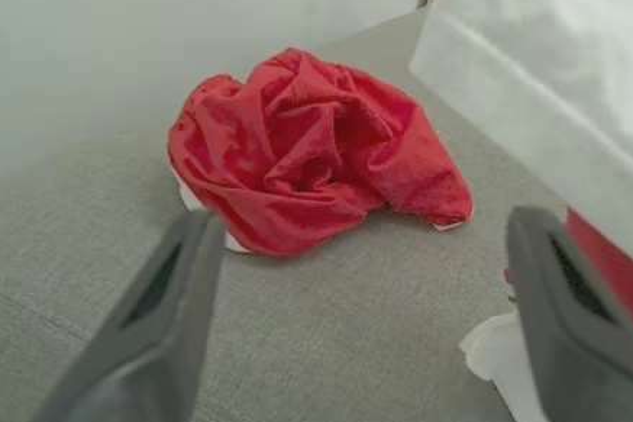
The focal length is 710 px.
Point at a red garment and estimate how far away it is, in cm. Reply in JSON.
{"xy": [304, 147], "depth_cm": 39.1}
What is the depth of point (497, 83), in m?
0.157
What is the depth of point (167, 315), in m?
0.083
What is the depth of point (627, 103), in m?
0.146
